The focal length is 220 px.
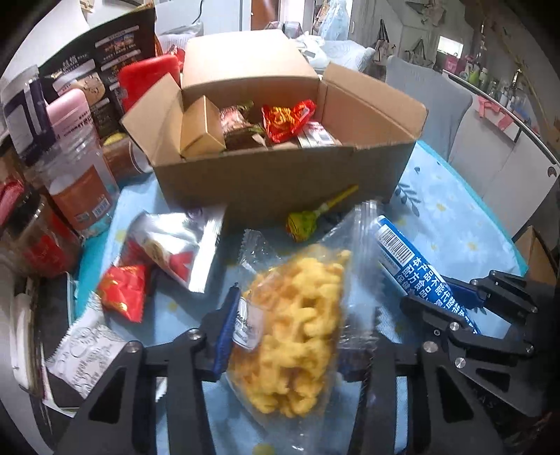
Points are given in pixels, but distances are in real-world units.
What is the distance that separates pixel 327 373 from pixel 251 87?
36.6 cm

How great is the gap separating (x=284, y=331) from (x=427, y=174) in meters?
0.347

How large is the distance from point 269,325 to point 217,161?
3.85 inches

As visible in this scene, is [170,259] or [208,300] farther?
[208,300]

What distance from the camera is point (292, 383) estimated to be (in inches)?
2.97

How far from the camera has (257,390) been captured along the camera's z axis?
0.079 metres

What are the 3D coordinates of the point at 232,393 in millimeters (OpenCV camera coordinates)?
(-31, 106, 114)

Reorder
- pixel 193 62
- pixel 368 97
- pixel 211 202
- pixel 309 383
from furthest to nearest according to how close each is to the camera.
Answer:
1. pixel 193 62
2. pixel 368 97
3. pixel 211 202
4. pixel 309 383

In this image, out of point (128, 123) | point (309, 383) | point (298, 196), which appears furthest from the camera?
point (298, 196)

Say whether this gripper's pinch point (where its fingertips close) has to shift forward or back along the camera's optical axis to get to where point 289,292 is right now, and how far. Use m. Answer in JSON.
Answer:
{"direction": "back", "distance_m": 0.040}

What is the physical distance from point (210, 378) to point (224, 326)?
2.5 cm

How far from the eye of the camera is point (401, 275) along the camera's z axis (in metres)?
0.133

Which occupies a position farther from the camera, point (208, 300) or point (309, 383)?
point (208, 300)

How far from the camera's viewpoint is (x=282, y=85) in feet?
0.957

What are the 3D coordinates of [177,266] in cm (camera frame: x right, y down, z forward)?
(-6.5, 1.9, 12.7)

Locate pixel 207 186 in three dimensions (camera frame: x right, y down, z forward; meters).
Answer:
(-0.048, -0.034, 0.137)

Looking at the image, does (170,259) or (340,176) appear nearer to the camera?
(170,259)

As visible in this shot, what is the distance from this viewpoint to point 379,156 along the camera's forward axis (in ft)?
0.520

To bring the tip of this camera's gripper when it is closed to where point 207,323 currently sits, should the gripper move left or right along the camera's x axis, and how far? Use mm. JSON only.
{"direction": "left", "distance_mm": 31}

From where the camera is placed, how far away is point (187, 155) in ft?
0.734

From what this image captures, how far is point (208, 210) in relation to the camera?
150 millimetres

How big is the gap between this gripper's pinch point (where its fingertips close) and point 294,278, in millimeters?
42

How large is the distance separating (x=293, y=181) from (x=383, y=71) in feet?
7.626

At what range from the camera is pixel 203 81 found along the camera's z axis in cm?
25.2

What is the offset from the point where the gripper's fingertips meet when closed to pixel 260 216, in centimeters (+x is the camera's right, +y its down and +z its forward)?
(-1.4, -5.2, 4.8)

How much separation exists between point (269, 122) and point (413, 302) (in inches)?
11.27

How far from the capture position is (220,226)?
0.148 meters
